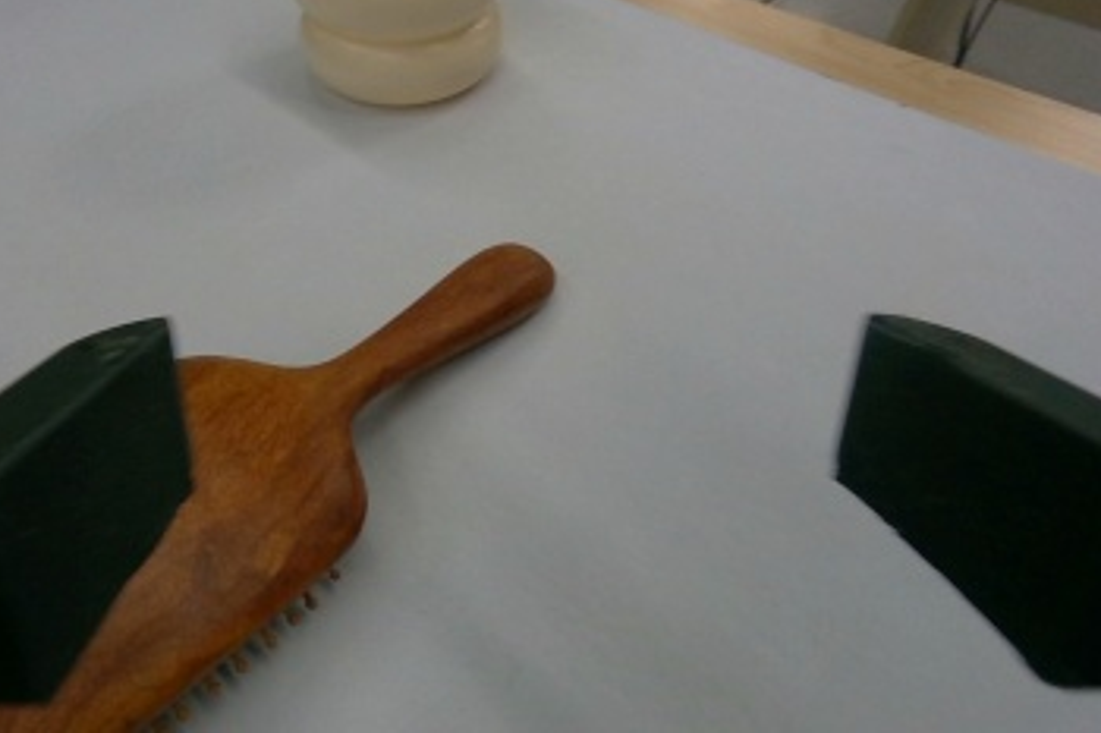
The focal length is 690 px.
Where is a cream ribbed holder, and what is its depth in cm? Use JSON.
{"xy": [404, 33], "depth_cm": 30.6}
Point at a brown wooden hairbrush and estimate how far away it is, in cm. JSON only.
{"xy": [268, 520], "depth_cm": 17.6}
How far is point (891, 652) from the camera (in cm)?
17.6
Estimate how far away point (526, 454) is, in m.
0.215
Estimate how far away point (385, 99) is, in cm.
33.0
